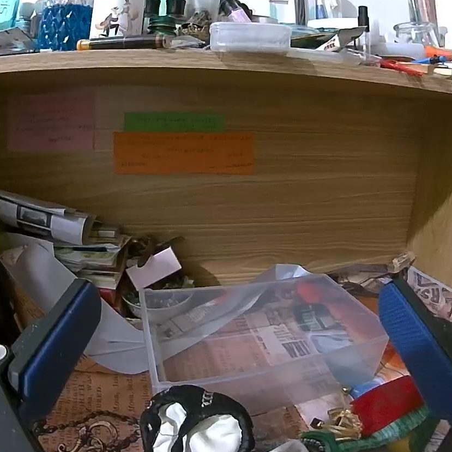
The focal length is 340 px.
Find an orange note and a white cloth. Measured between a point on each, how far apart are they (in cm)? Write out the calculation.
Orange note: pixel (138, 153), depth ≈ 47.5 cm
White cloth: pixel (214, 441), depth ≈ 19.1 cm
Offset across the image ≈ 26.8 cm
Depth offset = 47.5 - 19.1 = 28.4 cm
Straight-line distance = √(offset across the image² + depth offset²) = √(26.8² + 28.4²) = 39.0 cm
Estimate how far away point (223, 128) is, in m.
0.490
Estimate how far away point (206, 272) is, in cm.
53.7
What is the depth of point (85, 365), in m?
0.302
